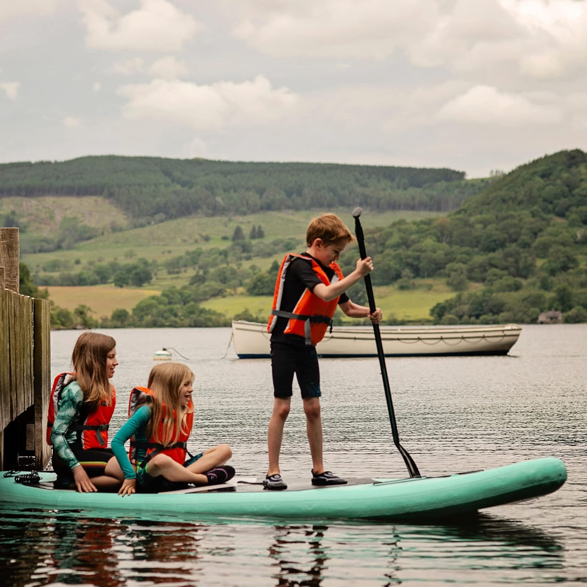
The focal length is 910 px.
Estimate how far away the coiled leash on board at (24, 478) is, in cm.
979.7
